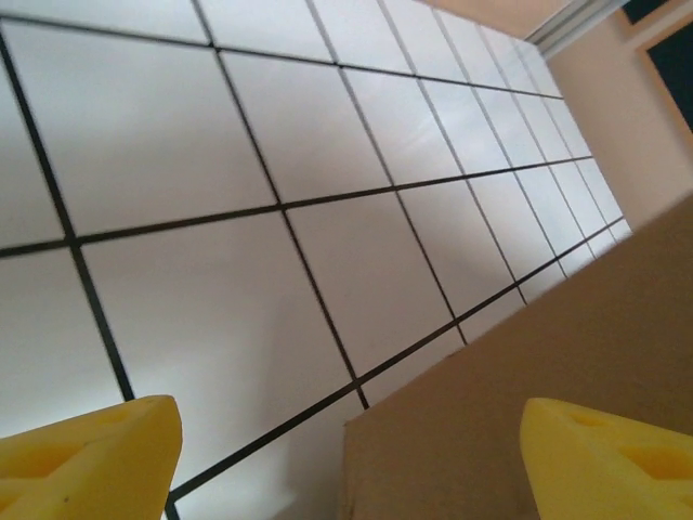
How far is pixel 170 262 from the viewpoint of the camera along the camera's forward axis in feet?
0.594

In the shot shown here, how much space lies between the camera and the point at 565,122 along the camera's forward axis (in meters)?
0.612

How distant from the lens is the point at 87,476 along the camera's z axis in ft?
0.205

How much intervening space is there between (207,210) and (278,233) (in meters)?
0.038

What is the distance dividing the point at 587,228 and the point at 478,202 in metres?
0.230

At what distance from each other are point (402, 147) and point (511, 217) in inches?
5.52

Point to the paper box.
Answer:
[476,434]

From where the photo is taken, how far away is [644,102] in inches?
24.97

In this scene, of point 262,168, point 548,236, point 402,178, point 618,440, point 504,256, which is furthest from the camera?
point 548,236

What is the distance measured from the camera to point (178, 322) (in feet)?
0.572

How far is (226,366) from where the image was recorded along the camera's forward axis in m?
0.180

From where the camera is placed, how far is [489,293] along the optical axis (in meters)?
0.327

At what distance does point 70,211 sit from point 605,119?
29.60 inches

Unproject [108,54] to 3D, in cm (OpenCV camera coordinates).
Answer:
(-11.0, -9.7, 19.7)

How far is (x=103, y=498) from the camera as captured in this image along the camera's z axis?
0.219 feet

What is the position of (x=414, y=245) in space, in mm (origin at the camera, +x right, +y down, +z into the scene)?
(47, -12, 289)

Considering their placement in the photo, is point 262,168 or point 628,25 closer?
point 262,168

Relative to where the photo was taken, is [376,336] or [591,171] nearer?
[376,336]
